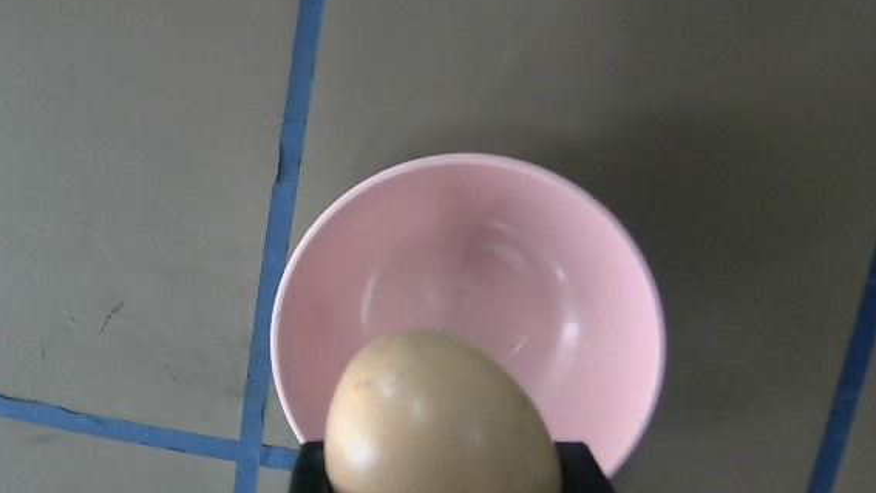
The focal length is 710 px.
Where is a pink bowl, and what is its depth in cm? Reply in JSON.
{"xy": [484, 248], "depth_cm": 28.5}
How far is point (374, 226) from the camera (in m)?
0.267
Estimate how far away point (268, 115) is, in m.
0.295
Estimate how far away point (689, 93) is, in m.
0.277
